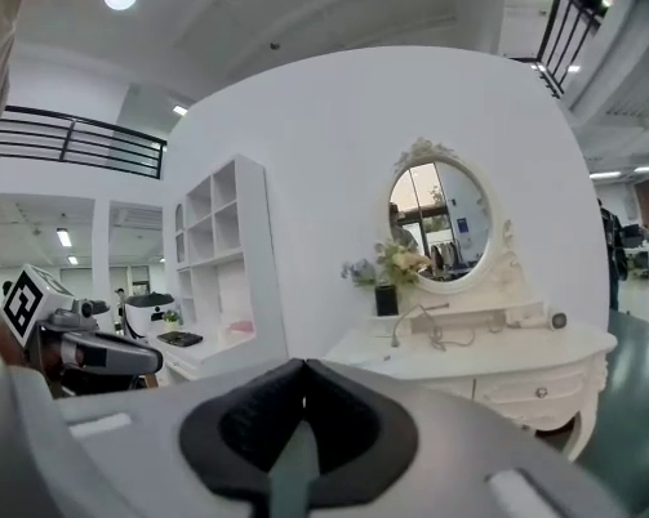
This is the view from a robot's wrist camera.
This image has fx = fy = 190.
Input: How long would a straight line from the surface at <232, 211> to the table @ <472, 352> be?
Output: 144.7 cm
